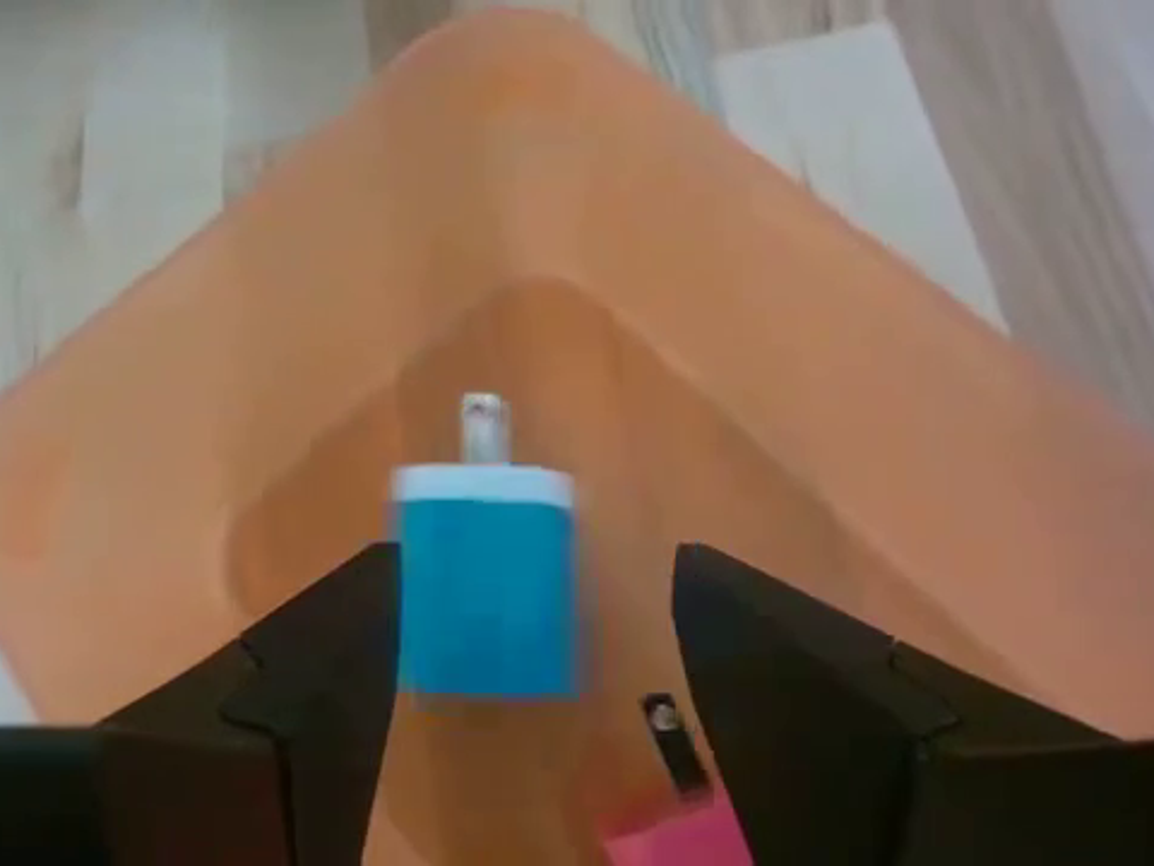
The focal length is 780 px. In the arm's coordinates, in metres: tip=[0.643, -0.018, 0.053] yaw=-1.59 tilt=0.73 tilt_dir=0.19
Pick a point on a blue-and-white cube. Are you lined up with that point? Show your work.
Blue-and-white cube: pixel (484, 578)
Spot straight below the gripper: (557, 600)
Error right in the picture: about -0.012 m
Error up in the picture: about 0.004 m
Picture right, in the arm's axes = (cos(yaw), sin(yaw)) = (cos(-1.59), sin(-1.59)) = (-0.019, -1.000)
Picture up, in the arm's axes = (-sin(yaw), cos(yaw)) = (1.000, -0.019)
Move = error right * picture right + error up * picture up = -0.012 * (-0.019, -1.000) + 0.004 * (1.000, -0.019) = (0.004, 0.012) m
Target = tip + move = (0.643, -0.018) + (0.004, 0.012) = (0.647, -0.006) m
Length of the move = sqrt(0.004^2 + 0.012^2) = 0.013 m
Lined up (within 0.02 m)? 0.013 < 0.02, so yes
